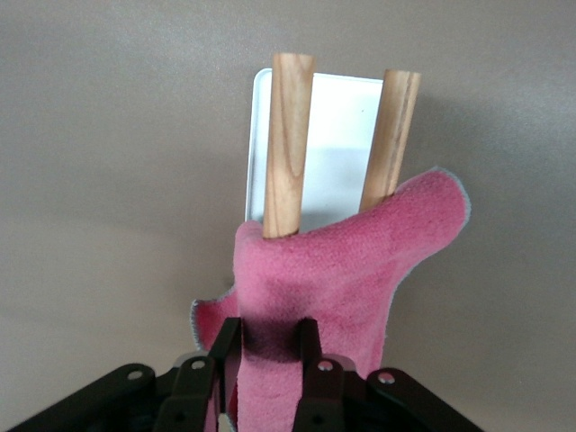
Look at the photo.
Prompt: In terms of distance to the camera, which is greater: the sticks @ (x=290, y=135) or the point at (x=308, y=26)? Reply in plain English. Not visible? Then just say "can't see it".
Response: Comparing the sticks @ (x=290, y=135) with the point at (x=308, y=26), the object at greater depth is the point at (x=308, y=26).

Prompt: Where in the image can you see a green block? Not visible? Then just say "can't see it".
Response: can't see it

Prompt: Point to the tray. Not visible? Then just say "can't see it".
Response: (x=337, y=126)

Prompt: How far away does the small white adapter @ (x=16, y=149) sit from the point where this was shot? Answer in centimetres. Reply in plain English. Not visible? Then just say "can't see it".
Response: can't see it

Prompt: Which is the more distant of the point at (x=560, y=375) and the cloth @ (x=346, y=270)? Reply in plain English. Not visible? Then just say "can't see it".
Response: Between the point at (x=560, y=375) and the cloth @ (x=346, y=270), the object deeper in the scene is the point at (x=560, y=375).

